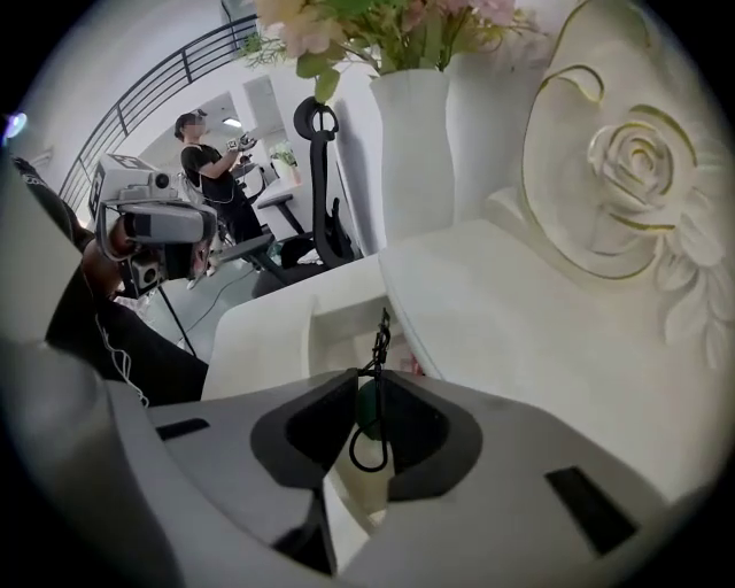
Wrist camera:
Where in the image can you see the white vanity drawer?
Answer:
(x=332, y=337)
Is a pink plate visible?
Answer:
No
